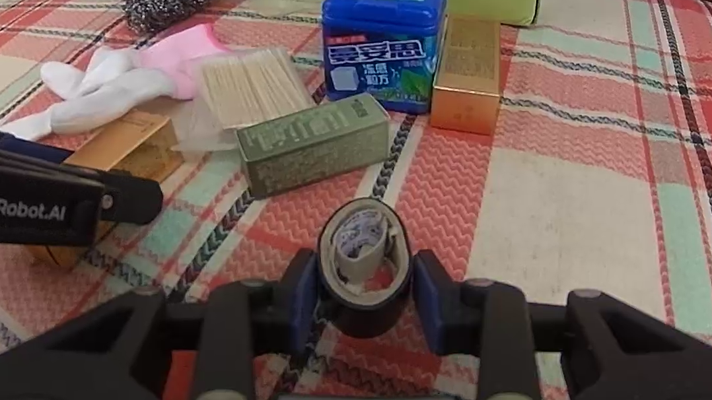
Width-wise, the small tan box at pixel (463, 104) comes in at 2.9 centimetres.
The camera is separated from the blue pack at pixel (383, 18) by 21.4 centimetres.
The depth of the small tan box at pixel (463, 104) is 22.0 centimetres.
